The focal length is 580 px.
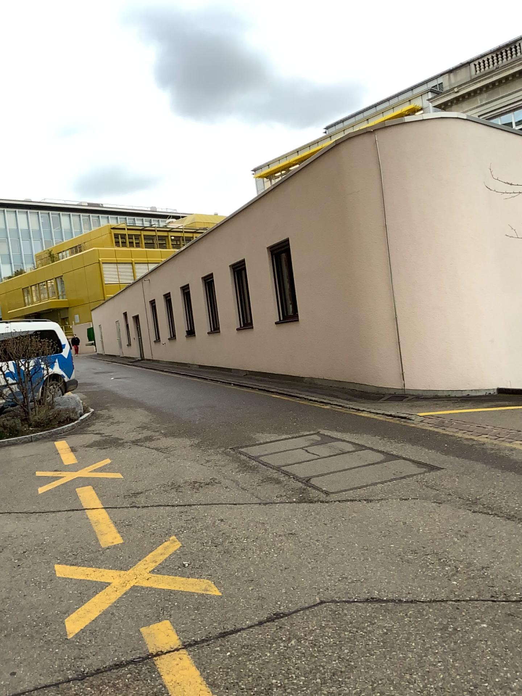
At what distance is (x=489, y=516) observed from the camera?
3855mm

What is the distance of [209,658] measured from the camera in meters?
2.51

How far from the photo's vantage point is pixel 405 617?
2703mm

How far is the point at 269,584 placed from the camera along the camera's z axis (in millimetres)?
3152

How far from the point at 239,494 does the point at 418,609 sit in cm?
222

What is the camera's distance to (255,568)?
337cm

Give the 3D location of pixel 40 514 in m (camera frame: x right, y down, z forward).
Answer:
(-1.76, 1.39, 4.64)

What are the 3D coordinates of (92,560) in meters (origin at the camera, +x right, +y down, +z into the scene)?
(-1.08, 1.41, 3.71)

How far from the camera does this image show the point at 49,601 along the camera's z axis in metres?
3.19

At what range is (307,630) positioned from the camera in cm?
266

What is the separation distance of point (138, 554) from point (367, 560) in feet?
4.82

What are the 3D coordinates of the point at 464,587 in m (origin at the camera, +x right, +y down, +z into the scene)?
(1.04, 1.26, 2.94)

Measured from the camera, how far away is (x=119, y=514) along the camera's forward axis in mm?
4465

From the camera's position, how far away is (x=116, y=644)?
8.76 ft
